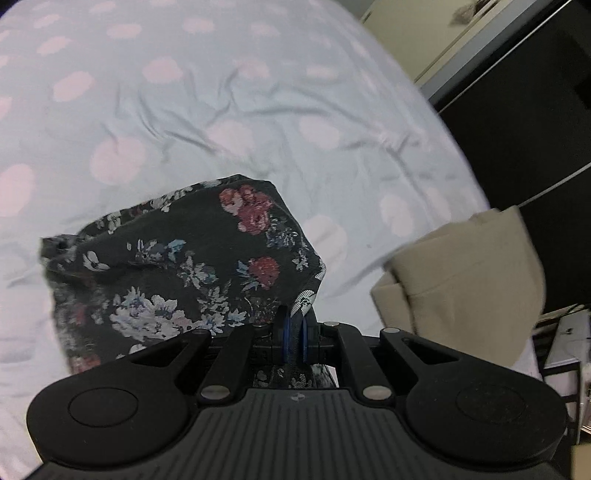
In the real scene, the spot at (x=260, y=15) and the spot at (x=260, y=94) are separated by 33.2 centimetres, point to point.
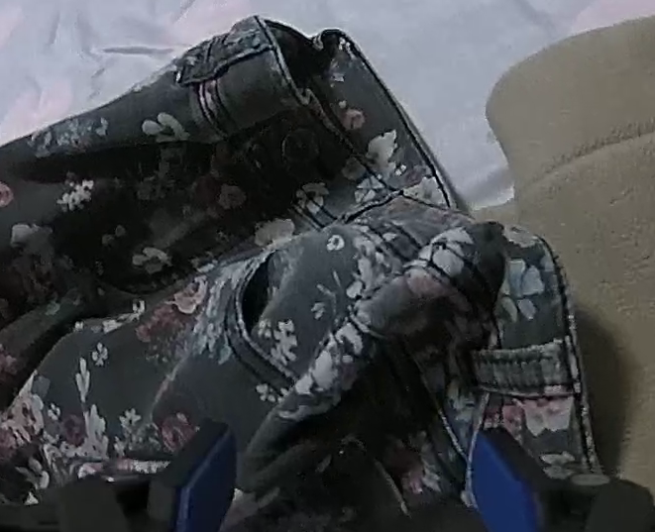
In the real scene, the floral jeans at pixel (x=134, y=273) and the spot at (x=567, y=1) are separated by 25.2 centimetres, point to point.
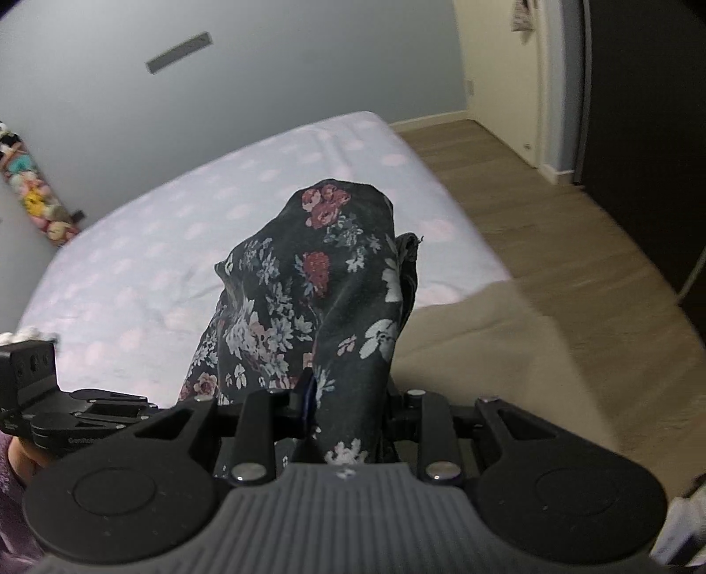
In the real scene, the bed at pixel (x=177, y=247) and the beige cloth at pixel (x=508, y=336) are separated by 84.0 centimetres, point to point.
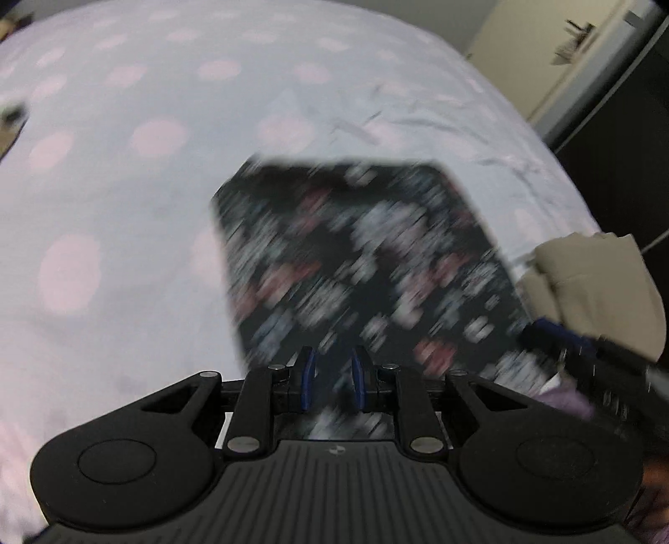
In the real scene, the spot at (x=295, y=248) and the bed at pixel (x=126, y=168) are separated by 20.5 centimetres, point to point.
